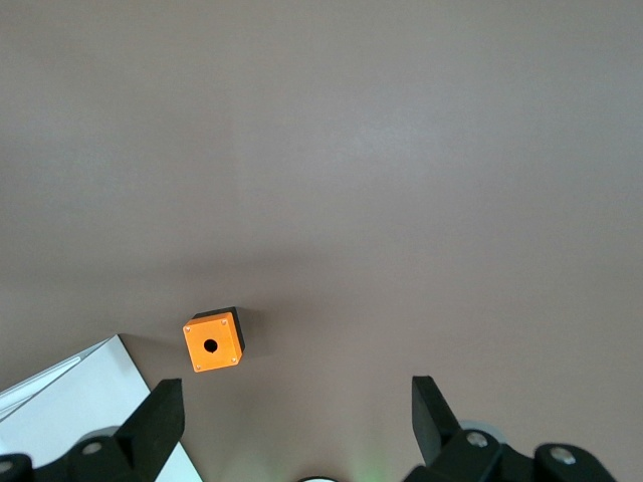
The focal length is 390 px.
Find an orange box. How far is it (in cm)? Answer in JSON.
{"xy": [213, 333], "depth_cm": 60.5}
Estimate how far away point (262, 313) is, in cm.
66.7
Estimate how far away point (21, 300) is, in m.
0.660
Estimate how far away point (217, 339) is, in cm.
60.6
